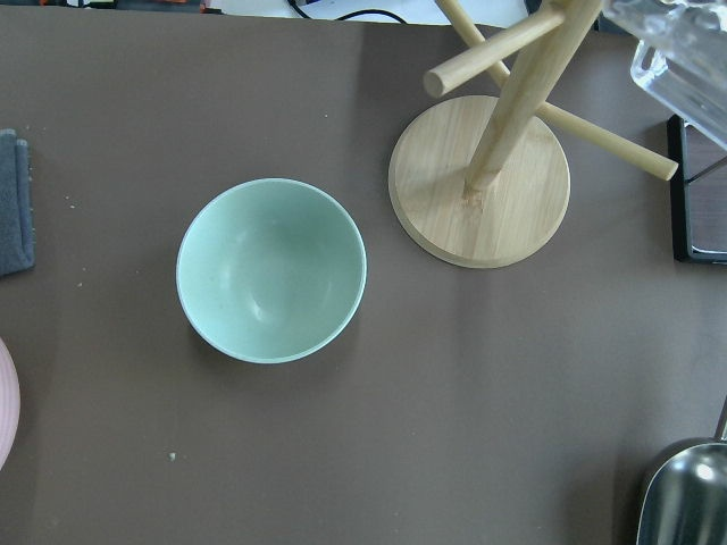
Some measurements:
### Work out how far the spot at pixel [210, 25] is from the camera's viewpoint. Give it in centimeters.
Relative to the camera, the spot at pixel [210, 25] sits at a depth of 47.7 centimeters.

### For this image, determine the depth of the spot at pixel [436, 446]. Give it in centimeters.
Looking through the camera, the spot at pixel [436, 446] is about 40.1 centimeters away.

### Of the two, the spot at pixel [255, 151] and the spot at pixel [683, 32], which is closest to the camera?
In the comparison between the spot at pixel [255, 151] and the spot at pixel [683, 32], the closer to the camera is the spot at pixel [683, 32].

